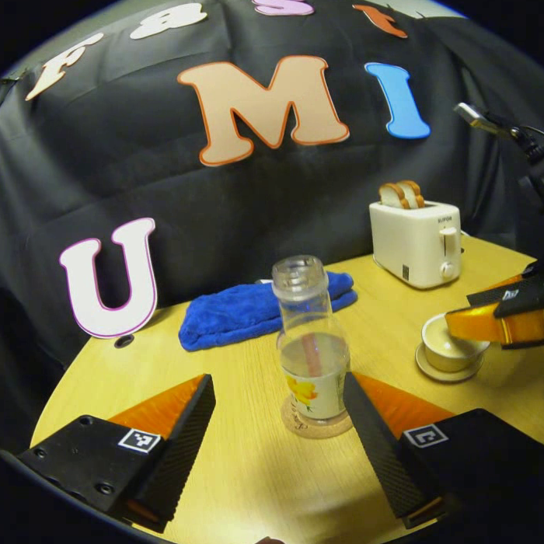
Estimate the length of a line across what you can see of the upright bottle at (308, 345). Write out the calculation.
Physical size ~ 4.9 cm
Endpoints: (278, 348), (346, 342)
Size in pixels = sqrt((346 - 278)**2 + (348 - 342)**2) = 68 px
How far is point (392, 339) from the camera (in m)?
0.304
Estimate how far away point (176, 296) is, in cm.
58.6
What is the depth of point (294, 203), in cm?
52.8
